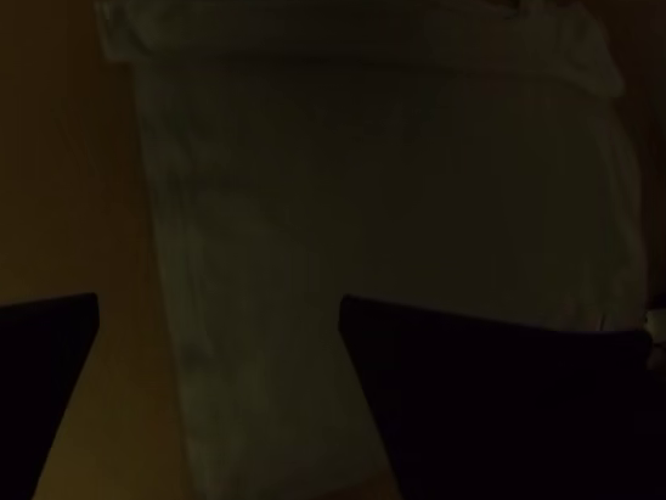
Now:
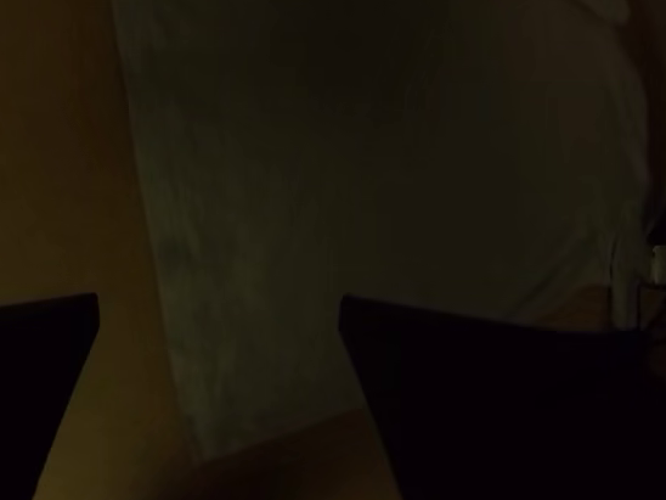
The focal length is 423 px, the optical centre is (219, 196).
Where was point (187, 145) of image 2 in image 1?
[206, 263]
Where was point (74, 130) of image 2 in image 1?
[105, 246]
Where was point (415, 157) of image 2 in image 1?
[409, 266]
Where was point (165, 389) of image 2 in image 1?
[181, 469]
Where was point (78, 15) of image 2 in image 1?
[107, 136]
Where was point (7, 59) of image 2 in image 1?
[43, 174]
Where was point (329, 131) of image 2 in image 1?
[332, 248]
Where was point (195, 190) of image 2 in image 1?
[211, 303]
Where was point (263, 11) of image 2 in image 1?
[275, 136]
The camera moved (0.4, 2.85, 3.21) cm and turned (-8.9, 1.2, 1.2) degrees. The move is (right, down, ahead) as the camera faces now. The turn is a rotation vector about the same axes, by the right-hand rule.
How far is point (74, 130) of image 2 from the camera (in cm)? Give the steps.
Match in image 1: (105, 246)
Lens distortion: too large to triangulate
Estimated depth: about 21.3 cm
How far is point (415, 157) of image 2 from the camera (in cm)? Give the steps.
Match in image 1: (409, 266)
Lens distortion: too large to triangulate
Estimated depth: about 24.8 cm
